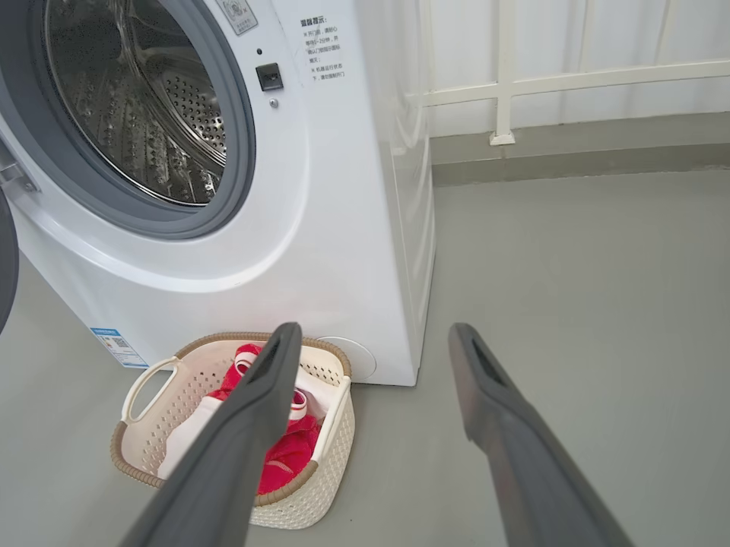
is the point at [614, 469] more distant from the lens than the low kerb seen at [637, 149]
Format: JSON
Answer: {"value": false}
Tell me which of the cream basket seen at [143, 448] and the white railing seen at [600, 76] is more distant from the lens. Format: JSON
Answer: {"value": "white railing"}
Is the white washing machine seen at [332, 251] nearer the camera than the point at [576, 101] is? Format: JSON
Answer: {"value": true}
